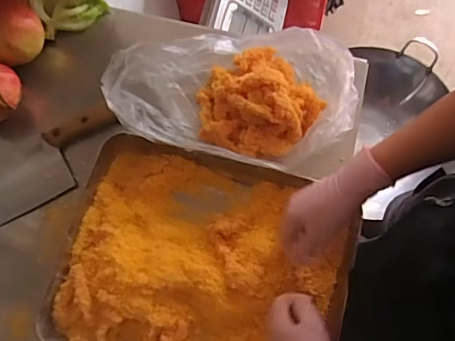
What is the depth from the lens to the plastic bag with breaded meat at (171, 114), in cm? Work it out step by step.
Edge pixels: (111, 59), (357, 119)
Real size across the view ~ 35.1 cm
Size in the image = sqrt((357 - 111)**2 + (119 - 59)**2) = 253 px
Focal length ~ 480 px
Distance from the camera = focal length * real size / size in the image = 480 * 35.1 / 253 = 66.6 cm
